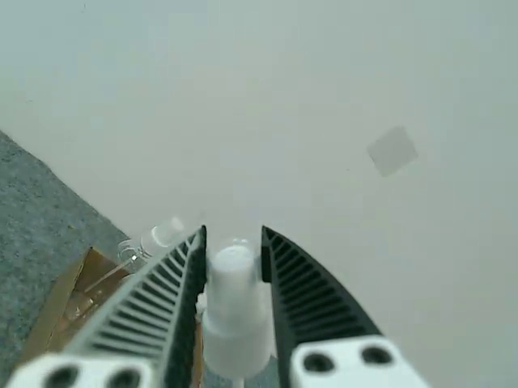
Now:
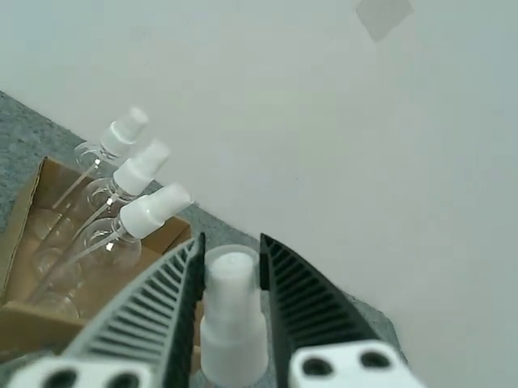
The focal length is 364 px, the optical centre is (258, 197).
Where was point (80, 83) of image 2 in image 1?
[129, 183]
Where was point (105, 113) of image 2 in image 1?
[144, 210]
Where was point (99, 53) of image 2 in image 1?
[151, 162]
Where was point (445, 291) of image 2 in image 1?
out of view
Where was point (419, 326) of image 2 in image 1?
out of view
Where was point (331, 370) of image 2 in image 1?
on the gripper
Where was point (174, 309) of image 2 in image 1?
on the gripper
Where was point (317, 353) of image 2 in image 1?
on the gripper
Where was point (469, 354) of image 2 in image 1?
out of view
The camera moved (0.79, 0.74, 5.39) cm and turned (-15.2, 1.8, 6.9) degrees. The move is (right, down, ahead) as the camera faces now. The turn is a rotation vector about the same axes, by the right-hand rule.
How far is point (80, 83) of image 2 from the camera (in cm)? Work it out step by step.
Same point in image 1: (129, 183)
Lens distortion: small
Without the rotation = (129, 183) rotated by (15.2, -1.8, -6.9) degrees = (103, 100)
Disparity in x = 103 − 80 = 23 px
Pixels from centre = 103 − 258 = -155 px
Depth = (focal length × move right − pixels from centre × move ahead) ÷ disparity = (364 × 0.79 − (-155) × 5.39) ÷ 23 = (287.56 − (-835.45)) ÷ 23 = 1123.01 ÷ 23 = 48.8 cm
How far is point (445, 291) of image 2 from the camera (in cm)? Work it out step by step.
Same point in image 1: out of view, so can't triangulate
Depth ≈ 83.2 cm
